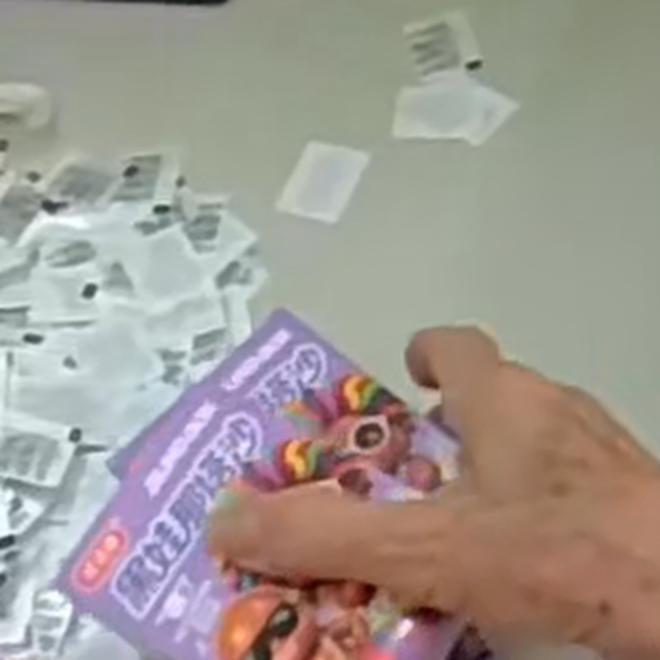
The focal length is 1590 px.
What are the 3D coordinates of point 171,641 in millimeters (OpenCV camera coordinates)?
(-38, 75, 387)

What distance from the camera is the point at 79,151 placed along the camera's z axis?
588 mm

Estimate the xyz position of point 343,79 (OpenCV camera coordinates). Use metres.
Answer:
(0.005, -0.091, 0.584)

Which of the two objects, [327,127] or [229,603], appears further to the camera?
[327,127]

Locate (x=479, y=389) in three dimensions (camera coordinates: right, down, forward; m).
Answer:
(0.037, 0.015, 0.395)

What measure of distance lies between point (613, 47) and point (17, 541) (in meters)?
0.270

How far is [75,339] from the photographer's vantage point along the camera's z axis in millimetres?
533

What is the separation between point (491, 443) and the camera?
37.5 centimetres

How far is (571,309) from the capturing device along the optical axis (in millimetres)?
518

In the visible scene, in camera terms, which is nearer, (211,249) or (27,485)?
(27,485)

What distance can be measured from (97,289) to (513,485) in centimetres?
22.9

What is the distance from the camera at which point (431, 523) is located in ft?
1.180

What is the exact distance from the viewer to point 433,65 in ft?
1.896

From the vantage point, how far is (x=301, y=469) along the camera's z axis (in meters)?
0.400

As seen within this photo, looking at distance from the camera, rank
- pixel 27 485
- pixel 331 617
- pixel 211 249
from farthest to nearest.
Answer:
pixel 211 249 → pixel 27 485 → pixel 331 617

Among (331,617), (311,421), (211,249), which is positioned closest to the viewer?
(331,617)

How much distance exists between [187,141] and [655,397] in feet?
0.649

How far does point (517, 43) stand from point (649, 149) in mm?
69

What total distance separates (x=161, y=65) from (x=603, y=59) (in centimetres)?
16.5

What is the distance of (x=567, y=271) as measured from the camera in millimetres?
526

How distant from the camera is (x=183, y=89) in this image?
597 mm

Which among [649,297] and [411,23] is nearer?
[649,297]

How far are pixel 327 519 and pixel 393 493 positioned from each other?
0.025 metres
